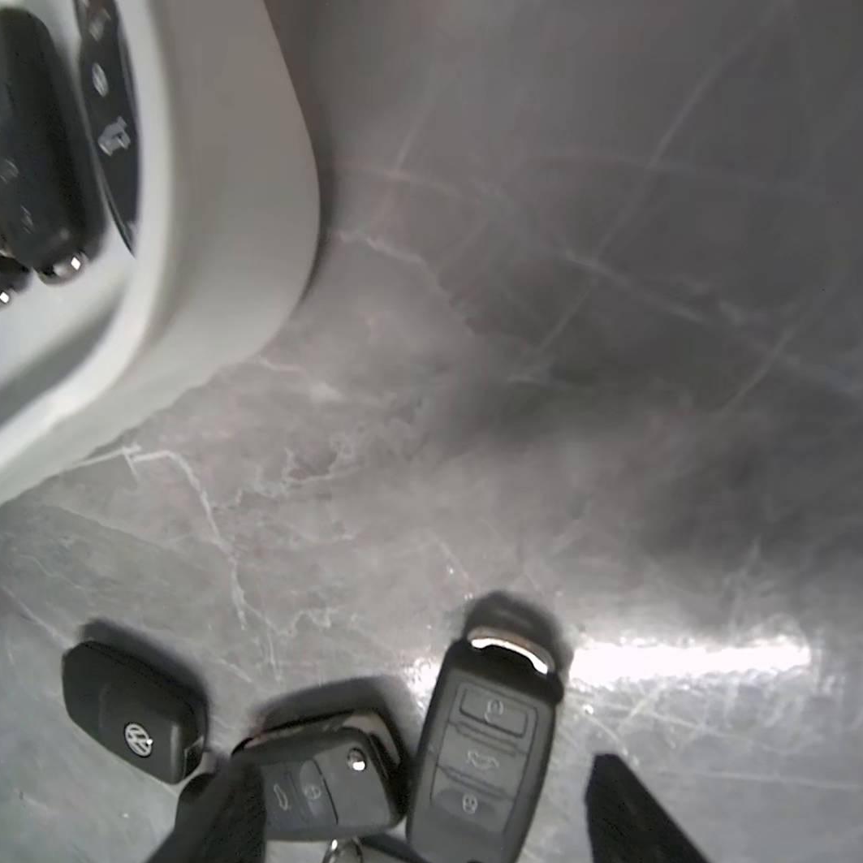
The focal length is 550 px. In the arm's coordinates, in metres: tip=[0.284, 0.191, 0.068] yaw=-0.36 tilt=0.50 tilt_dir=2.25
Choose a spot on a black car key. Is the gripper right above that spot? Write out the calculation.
Black car key: pixel (484, 752)
Where the gripper would land: (497, 642)
Offset right in the picture ~ -0.001 m
Offset up in the picture ~ -0.027 m
Picture right, in the arm's axes = (cos(yaw), sin(yaw)) = (cos(-0.36), sin(-0.36)) = (0.936, -0.352)
Picture up, in the arm's axes = (-sin(yaw), cos(yaw)) = (0.352, 0.936)
Move = offset right * picture right + offset up * picture up = -0.001 * (0.936, -0.352) + (-0.027) * (0.352, 0.936) = (-0.010, -0.025) m
Goal = tip + move = (0.284, 0.191) + (-0.010, -0.025) = (0.274, 0.166) m
Distance to move = sqrt((-0.010)**2 + (-0.025)**2) = 0.027 m
Lined up (within 0.02 m)? 0.027 >= 0.02, so no
